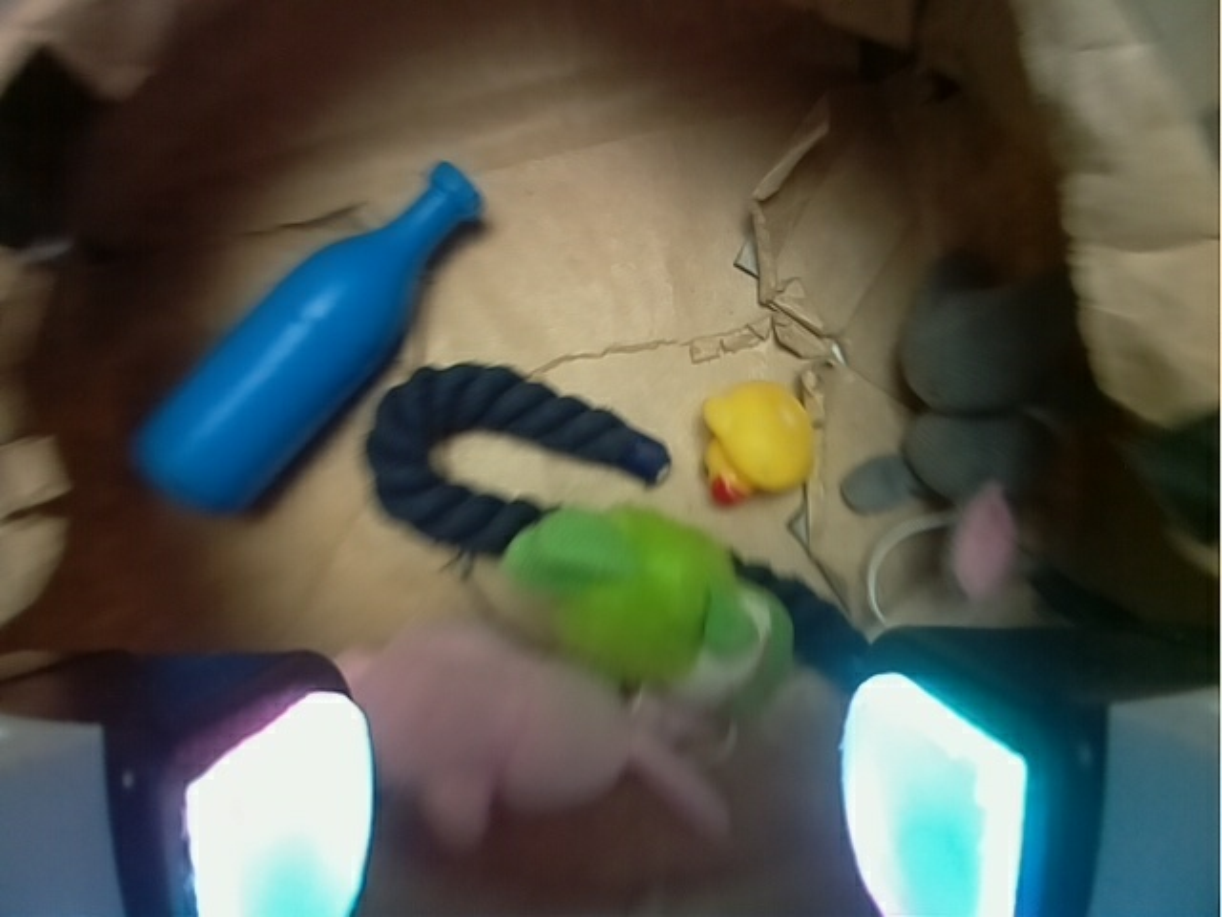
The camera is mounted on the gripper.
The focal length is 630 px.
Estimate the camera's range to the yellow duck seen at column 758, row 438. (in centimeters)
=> 17.1cm
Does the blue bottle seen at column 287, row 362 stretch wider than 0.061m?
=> Nope
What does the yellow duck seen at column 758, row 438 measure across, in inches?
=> 1.2in
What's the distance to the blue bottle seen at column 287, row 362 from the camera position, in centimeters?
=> 16.7cm
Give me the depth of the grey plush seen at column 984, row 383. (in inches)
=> 6.0in
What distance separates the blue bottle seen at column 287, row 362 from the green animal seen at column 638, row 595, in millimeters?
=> 111mm
